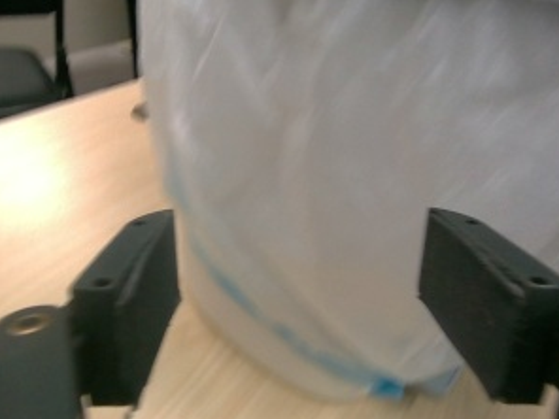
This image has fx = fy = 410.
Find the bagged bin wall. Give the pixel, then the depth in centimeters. x=389, y=155, 14 cm
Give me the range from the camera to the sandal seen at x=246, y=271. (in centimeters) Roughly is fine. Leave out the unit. not in the image
